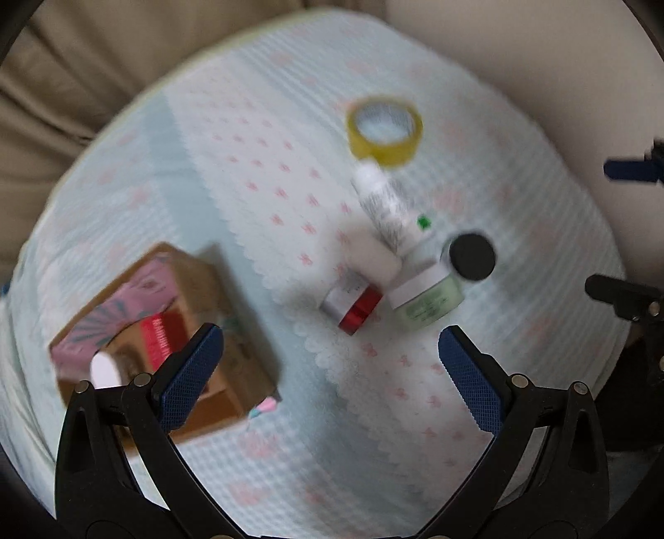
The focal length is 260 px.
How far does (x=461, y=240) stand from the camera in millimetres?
235

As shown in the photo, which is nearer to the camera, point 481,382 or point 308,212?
point 481,382

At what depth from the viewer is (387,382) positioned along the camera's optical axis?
0.25 meters

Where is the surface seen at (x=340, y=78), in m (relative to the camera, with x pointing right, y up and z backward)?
(0.013, 0.312, -0.374)

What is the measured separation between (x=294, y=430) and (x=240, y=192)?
12.13 inches

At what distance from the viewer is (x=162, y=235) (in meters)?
0.32

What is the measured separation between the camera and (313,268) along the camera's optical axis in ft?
0.96

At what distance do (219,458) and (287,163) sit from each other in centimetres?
41.2

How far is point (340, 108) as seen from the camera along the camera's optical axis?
13.90 inches

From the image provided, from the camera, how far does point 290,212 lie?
1.023 feet

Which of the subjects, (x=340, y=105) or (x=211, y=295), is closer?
(x=211, y=295)

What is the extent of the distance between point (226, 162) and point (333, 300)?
26.2 centimetres

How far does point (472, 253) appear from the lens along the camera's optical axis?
0.751 feet

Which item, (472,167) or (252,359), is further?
(472,167)

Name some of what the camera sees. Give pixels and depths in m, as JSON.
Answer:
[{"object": "box", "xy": [166, 332], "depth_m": 0.242}]

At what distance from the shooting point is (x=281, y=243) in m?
0.30

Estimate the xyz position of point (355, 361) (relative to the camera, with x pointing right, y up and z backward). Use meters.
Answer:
(0.023, -0.115, -0.260)

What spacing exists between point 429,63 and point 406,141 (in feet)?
0.94
